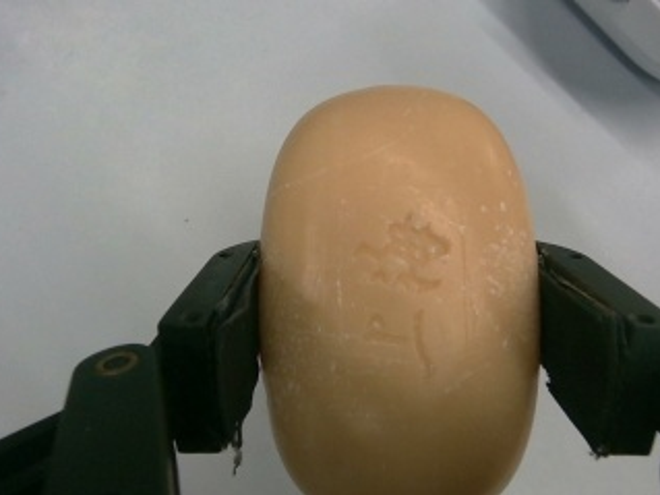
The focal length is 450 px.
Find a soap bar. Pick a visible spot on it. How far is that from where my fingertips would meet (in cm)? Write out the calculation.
Where the fingertips would meet: pixel (392, 274), depth ~ 11.2 cm
Soap bar: pixel (398, 257), depth ~ 7.2 cm
Forward = object depth - fingertip depth = 7.2 - 11.2 = -4.0 cm
Right of the fingertips ~ -0.2 cm
Down from the fingertips ~ -0.5 cm
Total distance = sqrt(forward**2 + right**2 + down**2) = sqrt((-4.0)**2 + (-0.2)**2 + (-0.5)**2) = 4.0 cm
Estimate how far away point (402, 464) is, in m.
0.072
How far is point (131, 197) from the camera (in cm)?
19.3
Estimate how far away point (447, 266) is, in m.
0.073
